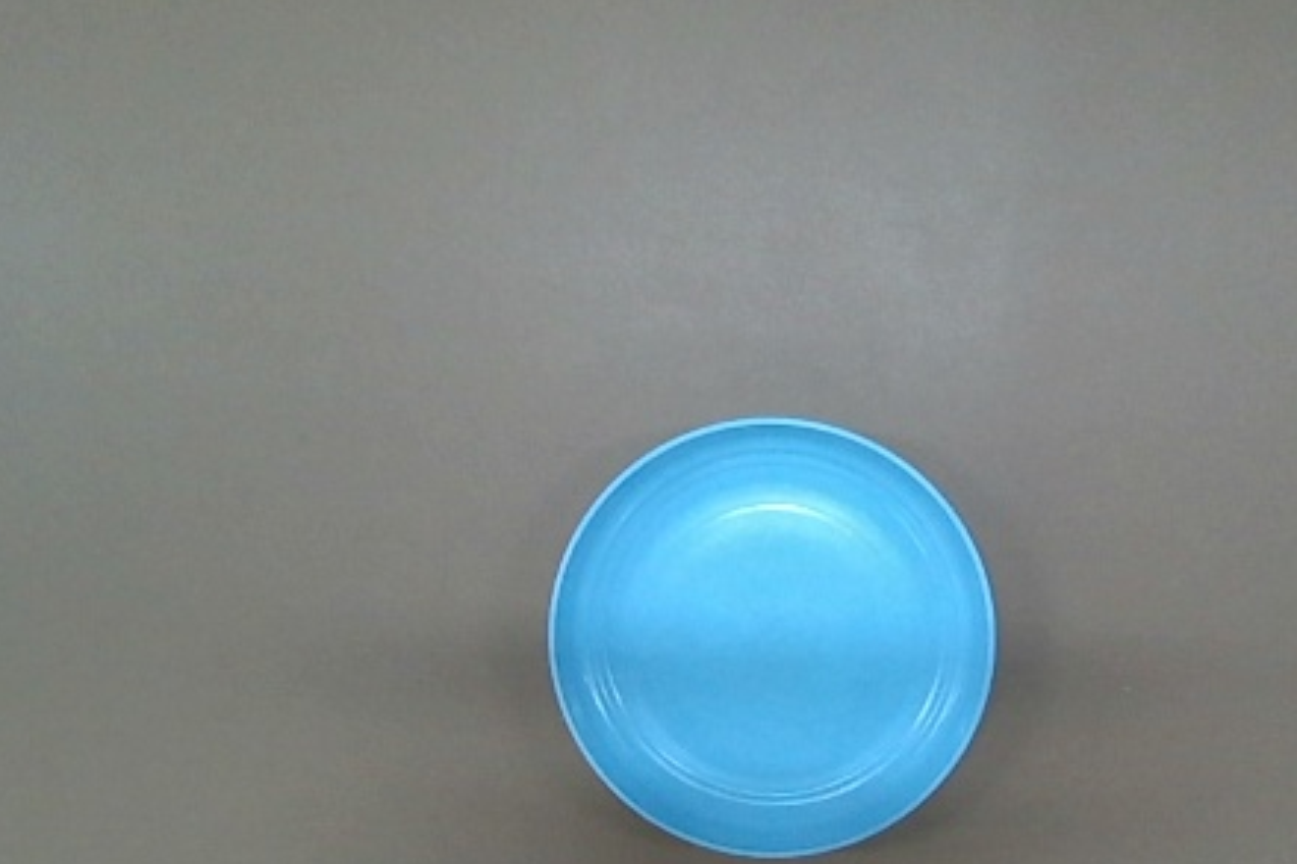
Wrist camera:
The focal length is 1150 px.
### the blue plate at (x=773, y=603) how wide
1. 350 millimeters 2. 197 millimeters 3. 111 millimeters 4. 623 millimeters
2

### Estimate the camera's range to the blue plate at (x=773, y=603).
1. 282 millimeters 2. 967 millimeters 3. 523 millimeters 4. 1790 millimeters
3

